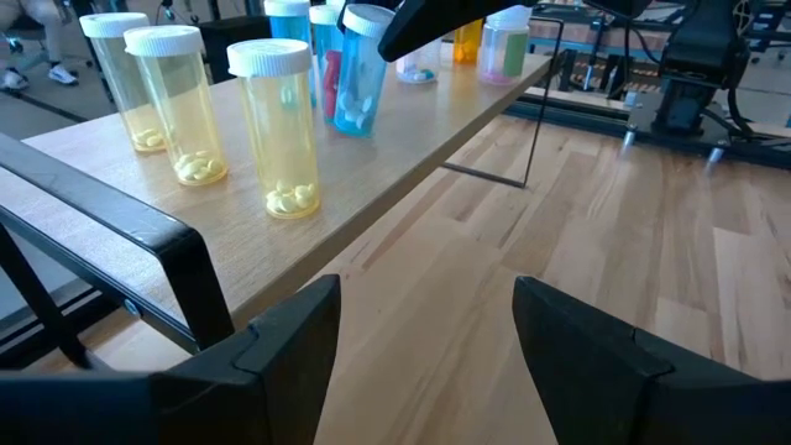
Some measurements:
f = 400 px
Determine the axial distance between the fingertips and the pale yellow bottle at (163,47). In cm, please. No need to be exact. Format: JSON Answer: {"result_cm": 6}
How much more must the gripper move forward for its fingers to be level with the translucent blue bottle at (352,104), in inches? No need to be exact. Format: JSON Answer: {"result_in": 5}
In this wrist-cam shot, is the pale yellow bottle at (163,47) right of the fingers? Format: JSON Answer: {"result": false}
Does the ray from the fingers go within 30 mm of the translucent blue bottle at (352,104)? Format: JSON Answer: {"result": false}
